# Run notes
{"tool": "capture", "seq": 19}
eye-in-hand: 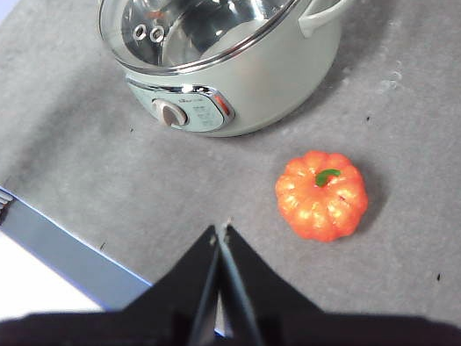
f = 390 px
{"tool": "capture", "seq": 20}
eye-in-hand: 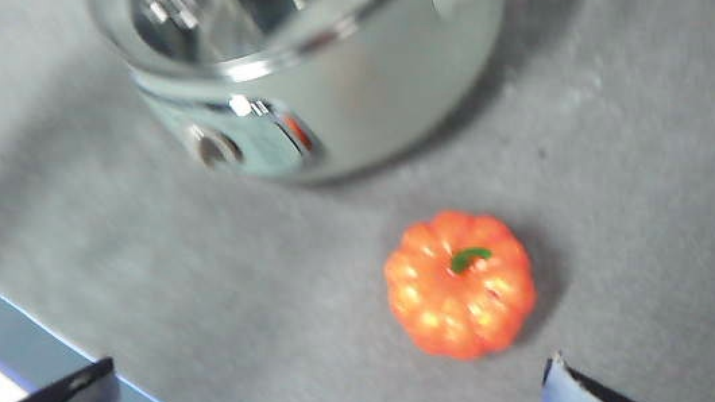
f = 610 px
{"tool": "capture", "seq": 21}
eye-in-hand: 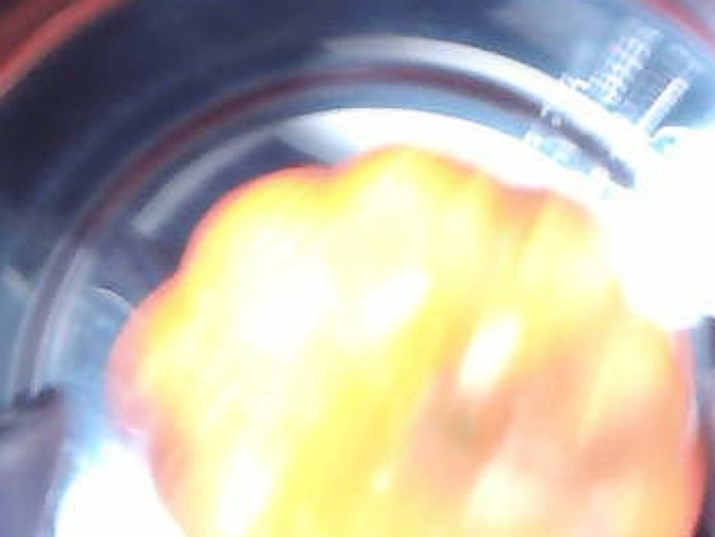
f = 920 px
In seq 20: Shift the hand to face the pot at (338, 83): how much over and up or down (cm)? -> 0.3 cm to the right and 4.1 cm up
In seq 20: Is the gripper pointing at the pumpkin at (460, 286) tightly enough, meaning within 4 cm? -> no
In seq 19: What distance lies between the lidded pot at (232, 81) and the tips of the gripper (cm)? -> approximately 24.6 cm
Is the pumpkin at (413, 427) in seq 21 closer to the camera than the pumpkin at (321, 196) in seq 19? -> yes
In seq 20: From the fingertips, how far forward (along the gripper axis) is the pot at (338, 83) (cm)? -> approximately 21.6 cm
